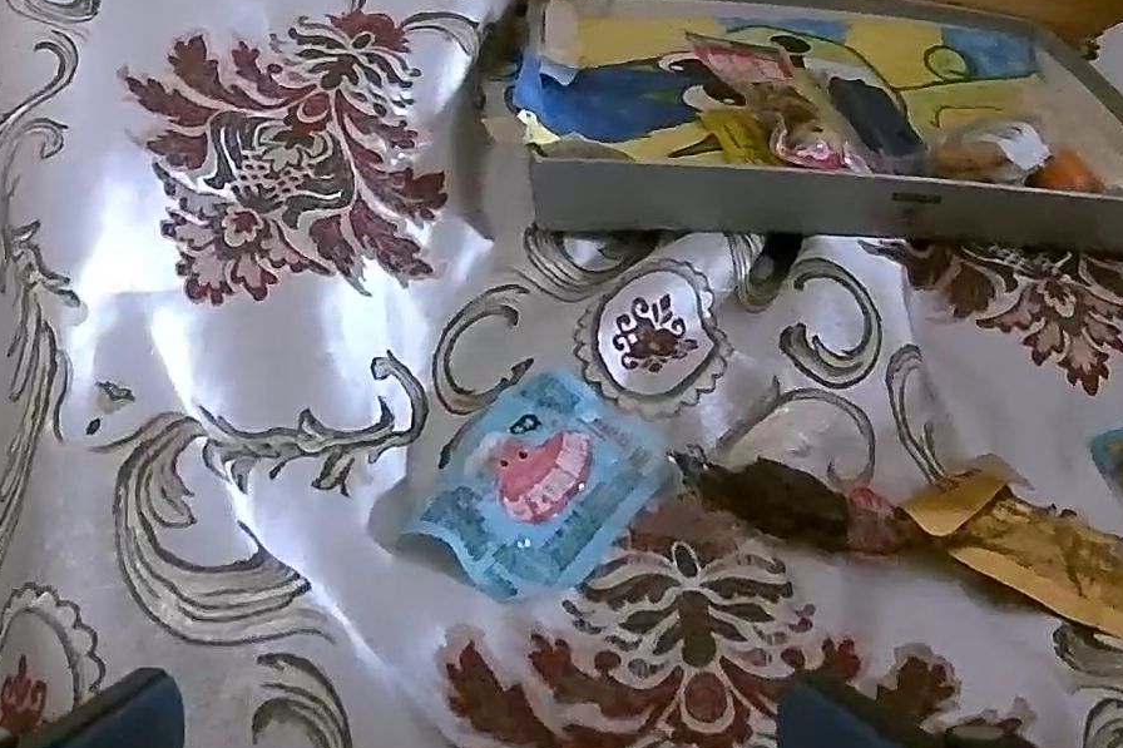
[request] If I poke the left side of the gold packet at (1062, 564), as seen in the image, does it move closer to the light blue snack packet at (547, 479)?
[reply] No
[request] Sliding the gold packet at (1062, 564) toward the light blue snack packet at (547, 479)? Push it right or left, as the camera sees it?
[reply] Left
